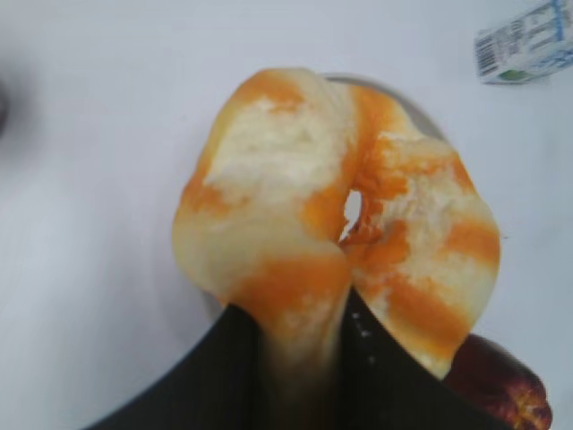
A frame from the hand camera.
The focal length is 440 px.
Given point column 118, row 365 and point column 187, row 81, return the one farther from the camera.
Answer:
point column 187, row 81
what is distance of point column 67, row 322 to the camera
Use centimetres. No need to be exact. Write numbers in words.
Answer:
twenty-two centimetres
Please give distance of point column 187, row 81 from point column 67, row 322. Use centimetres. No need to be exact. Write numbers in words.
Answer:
fifteen centimetres
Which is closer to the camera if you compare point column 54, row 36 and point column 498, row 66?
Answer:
point column 54, row 36
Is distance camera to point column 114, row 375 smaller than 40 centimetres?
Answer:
yes
